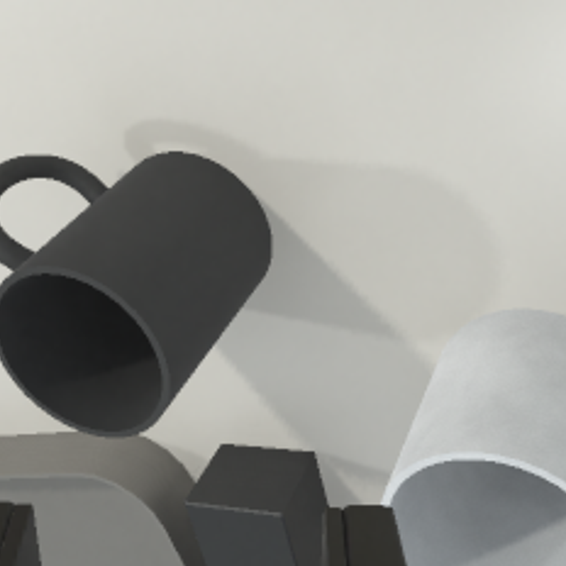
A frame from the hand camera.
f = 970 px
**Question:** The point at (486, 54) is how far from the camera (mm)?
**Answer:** about 332 millimetres

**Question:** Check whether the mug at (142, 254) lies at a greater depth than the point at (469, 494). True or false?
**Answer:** false

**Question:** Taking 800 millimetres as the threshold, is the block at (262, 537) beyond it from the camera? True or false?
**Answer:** false

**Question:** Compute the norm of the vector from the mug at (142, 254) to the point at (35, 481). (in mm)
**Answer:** about 265 millimetres

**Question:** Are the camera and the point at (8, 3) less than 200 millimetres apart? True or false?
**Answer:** false

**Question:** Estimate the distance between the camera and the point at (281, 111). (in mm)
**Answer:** about 374 millimetres

